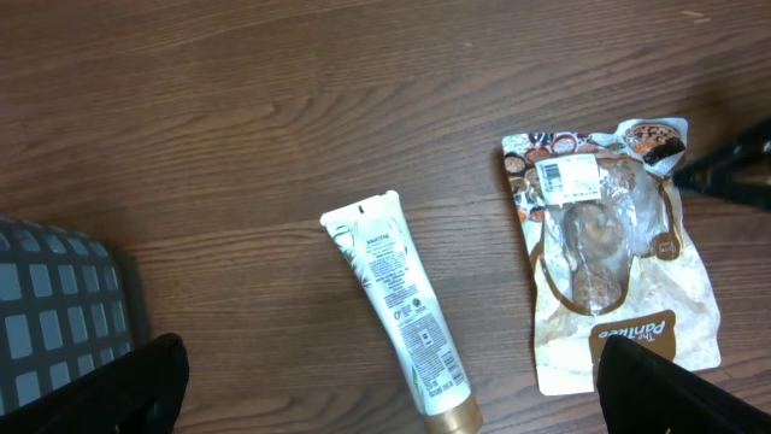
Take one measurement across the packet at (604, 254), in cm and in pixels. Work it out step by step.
Actual span ≈ 13.4 cm
Edges: (531, 266), (691, 241)
Span in pixels = √((691 − 531)² + (266 − 241)²) = 162 px
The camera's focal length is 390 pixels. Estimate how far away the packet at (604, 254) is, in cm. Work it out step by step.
Distance from the camera = focal length × actual span / span in pixels = 390 × 13.4 / 162 = 32.3 cm
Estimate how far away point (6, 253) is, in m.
0.251
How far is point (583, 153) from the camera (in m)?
0.331
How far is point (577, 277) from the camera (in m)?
0.332
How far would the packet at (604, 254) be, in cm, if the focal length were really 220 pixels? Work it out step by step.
Distance from the camera = focal length × actual span / span in pixels = 220 × 13.4 / 162 = 18.2 cm
